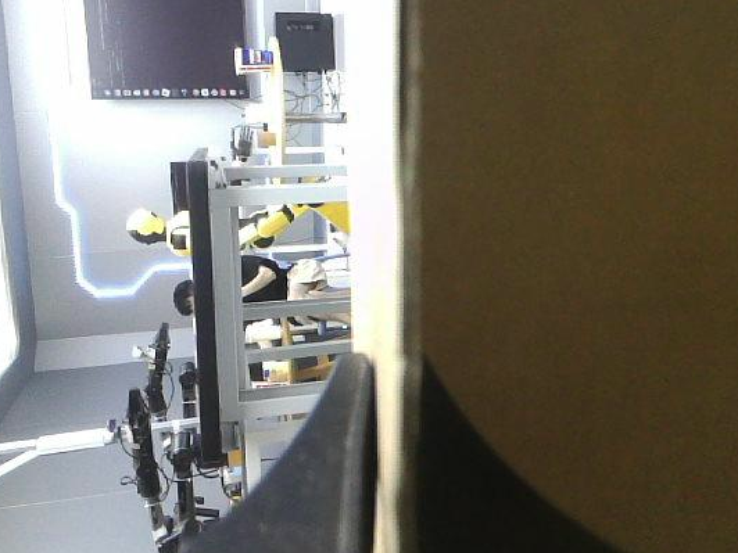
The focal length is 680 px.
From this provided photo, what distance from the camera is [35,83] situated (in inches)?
193.31

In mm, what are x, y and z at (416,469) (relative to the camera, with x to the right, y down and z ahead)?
(6, 22, 82)

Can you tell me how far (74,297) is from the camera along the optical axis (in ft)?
17.700

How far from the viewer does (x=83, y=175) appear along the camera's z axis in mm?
5112

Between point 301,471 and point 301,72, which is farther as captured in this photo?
point 301,72

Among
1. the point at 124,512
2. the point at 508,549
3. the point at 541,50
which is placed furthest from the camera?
the point at 124,512

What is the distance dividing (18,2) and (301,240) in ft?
8.529

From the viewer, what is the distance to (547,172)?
0.095 metres

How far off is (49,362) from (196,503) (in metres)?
3.827

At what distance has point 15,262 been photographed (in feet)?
16.765

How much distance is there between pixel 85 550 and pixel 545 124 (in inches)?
149.26

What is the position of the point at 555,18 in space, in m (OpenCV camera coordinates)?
(0.025, -0.034, 0.089)

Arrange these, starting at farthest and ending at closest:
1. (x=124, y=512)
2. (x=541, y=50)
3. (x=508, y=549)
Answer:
(x=124, y=512) → (x=541, y=50) → (x=508, y=549)

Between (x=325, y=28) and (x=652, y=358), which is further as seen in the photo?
(x=325, y=28)

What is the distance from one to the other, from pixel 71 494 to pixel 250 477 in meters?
2.274

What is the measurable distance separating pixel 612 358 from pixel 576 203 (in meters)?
0.026

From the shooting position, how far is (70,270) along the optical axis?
17.464ft

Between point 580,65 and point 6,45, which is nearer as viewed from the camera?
point 580,65

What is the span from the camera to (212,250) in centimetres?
164.1

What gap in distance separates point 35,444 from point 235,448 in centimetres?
69.4

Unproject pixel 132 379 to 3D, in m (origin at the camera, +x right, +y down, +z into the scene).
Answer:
(-1.737, 0.748, 5.168)

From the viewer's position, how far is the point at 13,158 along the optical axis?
5.009 metres

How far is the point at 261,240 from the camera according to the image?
332.4 cm
